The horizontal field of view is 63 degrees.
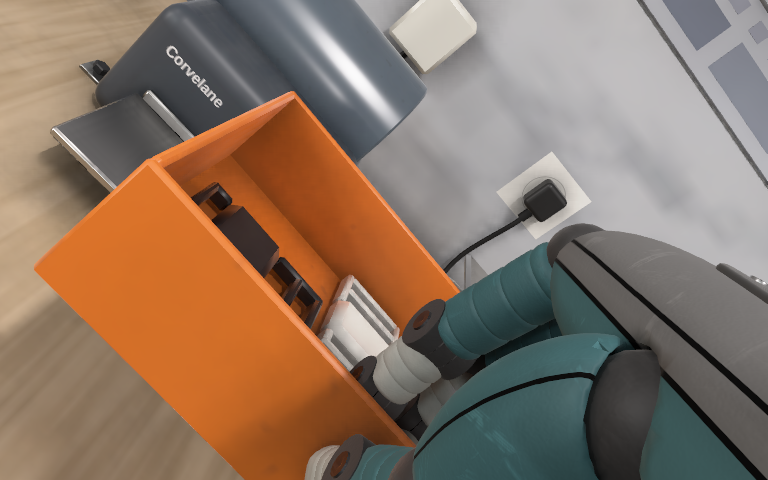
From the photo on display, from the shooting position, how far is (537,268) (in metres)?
0.122

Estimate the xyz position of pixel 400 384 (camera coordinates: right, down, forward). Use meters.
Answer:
(0.004, 0.033, 0.141)

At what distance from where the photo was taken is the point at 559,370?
0.078m

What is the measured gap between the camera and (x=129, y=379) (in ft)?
1.066

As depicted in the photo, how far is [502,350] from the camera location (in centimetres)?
14.5

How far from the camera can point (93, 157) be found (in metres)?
0.348

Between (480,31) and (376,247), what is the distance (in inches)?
19.06

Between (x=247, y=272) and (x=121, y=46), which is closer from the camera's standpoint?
(x=247, y=272)

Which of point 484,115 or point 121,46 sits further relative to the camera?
point 484,115

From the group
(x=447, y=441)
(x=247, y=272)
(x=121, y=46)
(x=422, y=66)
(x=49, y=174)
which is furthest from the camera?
(x=422, y=66)

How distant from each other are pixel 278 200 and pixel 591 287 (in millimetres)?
174

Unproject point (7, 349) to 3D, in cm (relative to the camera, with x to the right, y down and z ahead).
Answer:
(-17.0, 4.9, 28.2)

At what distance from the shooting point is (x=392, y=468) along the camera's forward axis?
0.107m

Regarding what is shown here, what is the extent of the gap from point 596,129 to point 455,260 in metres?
0.220

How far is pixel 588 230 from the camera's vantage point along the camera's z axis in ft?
0.390

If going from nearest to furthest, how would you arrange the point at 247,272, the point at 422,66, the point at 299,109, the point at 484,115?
the point at 247,272 < the point at 299,109 < the point at 422,66 < the point at 484,115

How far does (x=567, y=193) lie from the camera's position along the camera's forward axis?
0.729 metres

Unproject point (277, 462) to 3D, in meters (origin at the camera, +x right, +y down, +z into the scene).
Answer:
(-0.025, 0.053, 0.148)

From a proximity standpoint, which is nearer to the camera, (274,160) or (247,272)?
(247,272)

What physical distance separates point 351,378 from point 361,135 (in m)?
0.364

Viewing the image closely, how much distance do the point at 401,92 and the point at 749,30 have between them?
1.292 ft

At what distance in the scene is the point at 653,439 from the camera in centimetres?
6.7
